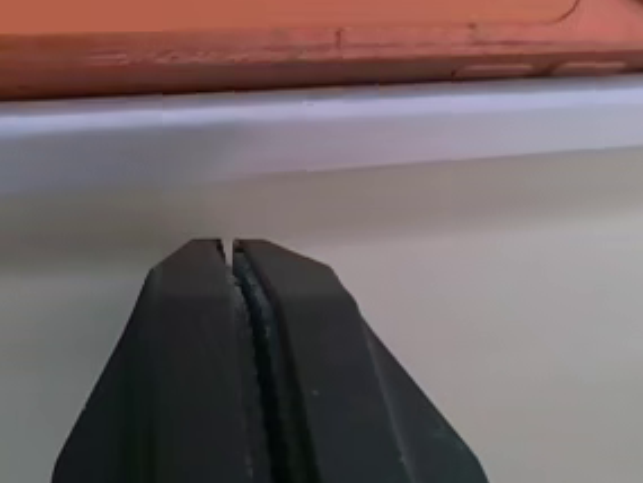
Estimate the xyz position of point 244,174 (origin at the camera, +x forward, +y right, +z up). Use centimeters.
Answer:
(10.3, -0.9, 0.8)

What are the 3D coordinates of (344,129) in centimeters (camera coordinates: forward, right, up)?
(10.7, 0.2, 1.3)

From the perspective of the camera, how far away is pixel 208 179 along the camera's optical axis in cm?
9.9

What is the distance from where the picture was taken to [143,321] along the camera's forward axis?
7.2cm

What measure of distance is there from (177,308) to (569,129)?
0.075 m

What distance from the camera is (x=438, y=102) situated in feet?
0.361

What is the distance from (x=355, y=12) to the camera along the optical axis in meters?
0.104

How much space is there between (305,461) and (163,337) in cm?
1.5

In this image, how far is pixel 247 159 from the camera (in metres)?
0.101

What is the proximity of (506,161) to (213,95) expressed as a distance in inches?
1.99

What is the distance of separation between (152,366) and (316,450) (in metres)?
0.014

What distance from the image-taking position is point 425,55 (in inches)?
4.23

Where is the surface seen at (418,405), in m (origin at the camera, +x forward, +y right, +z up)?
(0.072, 0.007, -0.013)

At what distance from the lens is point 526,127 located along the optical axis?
0.407 ft

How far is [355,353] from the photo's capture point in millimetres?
73

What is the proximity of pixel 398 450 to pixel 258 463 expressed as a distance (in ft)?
0.033

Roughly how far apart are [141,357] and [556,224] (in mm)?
78

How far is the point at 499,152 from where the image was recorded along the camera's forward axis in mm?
130
